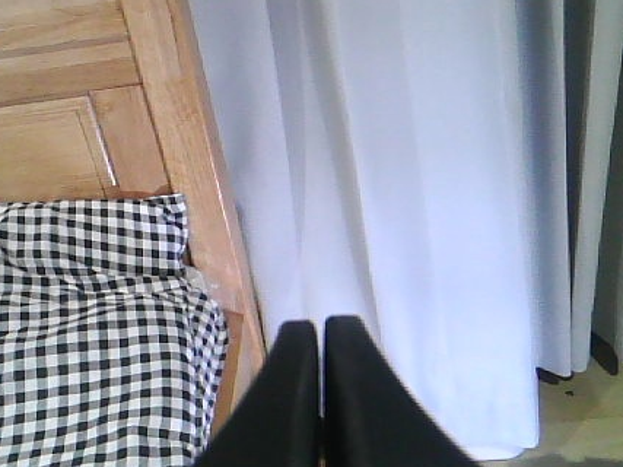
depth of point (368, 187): 95.0cm
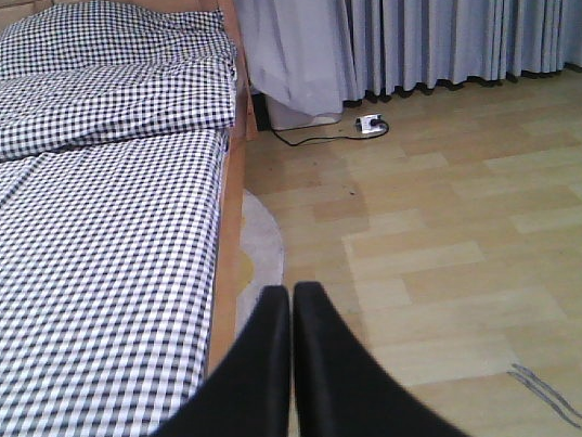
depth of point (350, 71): 251.4cm
